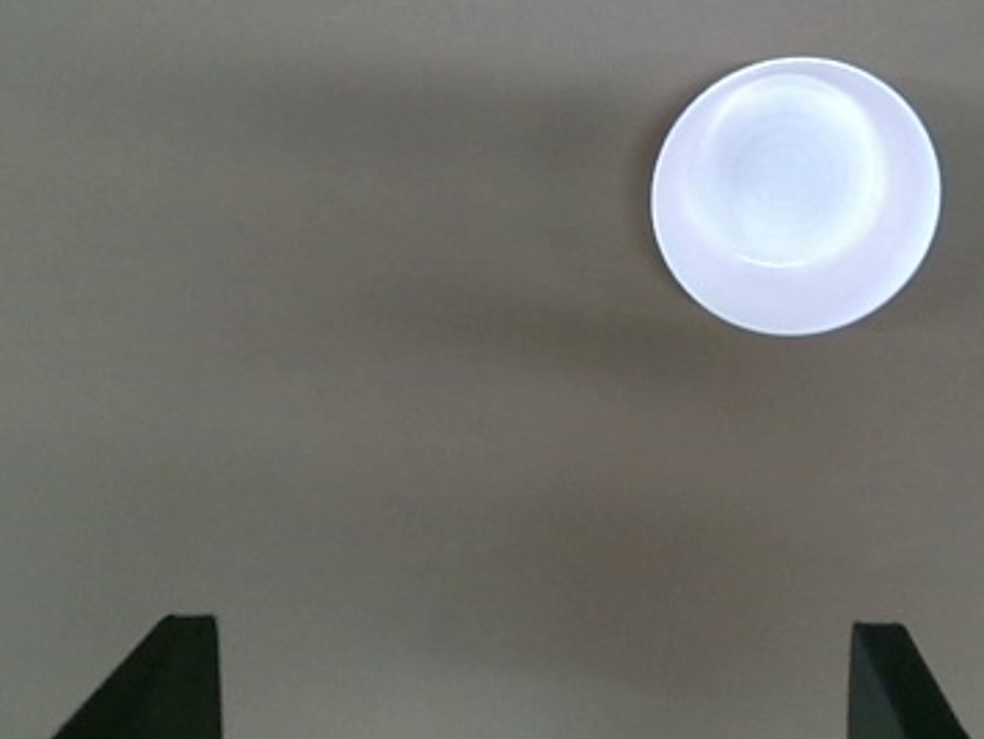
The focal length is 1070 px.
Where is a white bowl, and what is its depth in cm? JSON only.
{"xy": [797, 177], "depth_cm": 48.3}
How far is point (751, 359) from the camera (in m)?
0.514
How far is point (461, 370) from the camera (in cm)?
51.9
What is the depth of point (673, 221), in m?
0.483
